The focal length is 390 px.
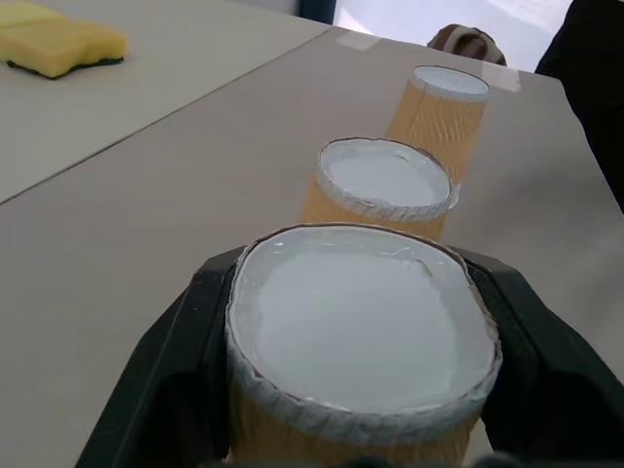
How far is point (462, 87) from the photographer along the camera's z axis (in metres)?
0.24

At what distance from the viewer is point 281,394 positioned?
0.181ft

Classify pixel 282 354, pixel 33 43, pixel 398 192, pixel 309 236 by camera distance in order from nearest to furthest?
pixel 282 354, pixel 309 236, pixel 398 192, pixel 33 43

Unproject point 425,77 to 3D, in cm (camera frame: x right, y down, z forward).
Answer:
(7.2, -10.2, 24.5)

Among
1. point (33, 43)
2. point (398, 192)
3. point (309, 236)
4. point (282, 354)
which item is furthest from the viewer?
point (33, 43)

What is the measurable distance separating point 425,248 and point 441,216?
0.05 m

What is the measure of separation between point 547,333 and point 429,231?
0.07 metres

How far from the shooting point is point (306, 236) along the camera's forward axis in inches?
3.23

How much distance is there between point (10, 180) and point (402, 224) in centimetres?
24.8

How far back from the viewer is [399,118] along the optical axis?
25.8cm

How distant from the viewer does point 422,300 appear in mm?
71

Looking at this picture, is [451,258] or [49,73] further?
[49,73]

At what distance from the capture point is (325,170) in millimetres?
134

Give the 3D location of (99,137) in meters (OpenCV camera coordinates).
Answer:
(-0.163, -0.075, 0.291)

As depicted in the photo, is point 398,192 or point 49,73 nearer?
point 398,192

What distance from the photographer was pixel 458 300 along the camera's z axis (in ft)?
0.23

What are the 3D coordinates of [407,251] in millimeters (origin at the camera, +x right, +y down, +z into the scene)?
(20, 3, 81)

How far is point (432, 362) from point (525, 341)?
15 millimetres

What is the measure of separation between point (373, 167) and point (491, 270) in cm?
7.5

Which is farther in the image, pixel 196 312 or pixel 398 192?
pixel 398 192

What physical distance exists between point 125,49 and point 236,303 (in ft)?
1.48

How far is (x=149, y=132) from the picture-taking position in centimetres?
31.0

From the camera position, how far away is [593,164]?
0.39 m
